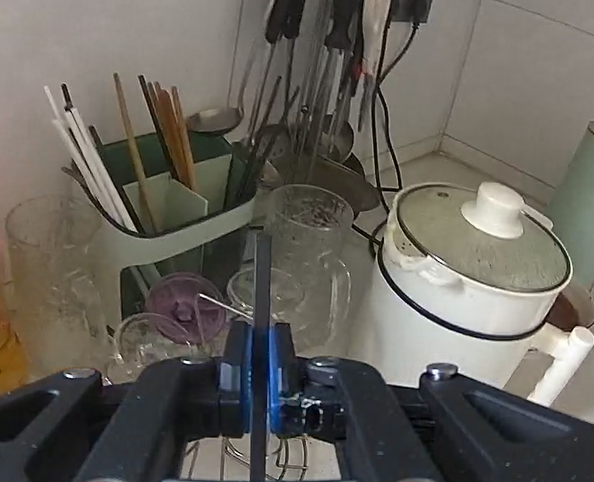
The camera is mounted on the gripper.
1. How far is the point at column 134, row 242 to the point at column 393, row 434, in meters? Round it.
Straight line: 0.38 m.
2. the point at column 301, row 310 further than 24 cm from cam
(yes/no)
yes
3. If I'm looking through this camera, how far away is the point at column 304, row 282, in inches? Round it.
Depth: 18 in.
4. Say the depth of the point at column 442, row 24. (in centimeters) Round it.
Maybe 89 cm.
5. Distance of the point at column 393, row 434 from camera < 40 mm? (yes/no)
no
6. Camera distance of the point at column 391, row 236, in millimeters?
It's about 458 mm away.
